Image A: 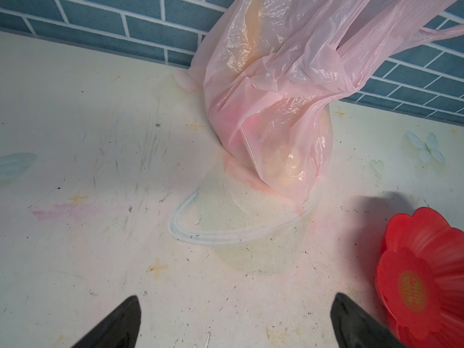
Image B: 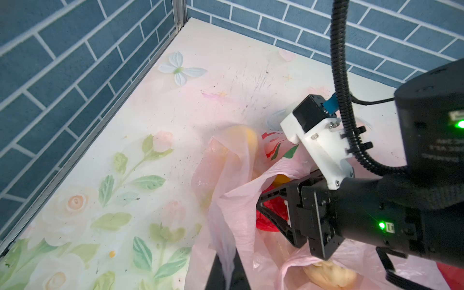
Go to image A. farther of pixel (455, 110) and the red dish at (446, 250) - pixel (455, 110)
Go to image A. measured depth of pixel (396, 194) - 40.7 cm
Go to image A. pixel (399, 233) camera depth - 33.0 cm
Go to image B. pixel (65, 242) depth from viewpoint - 23.5 cm
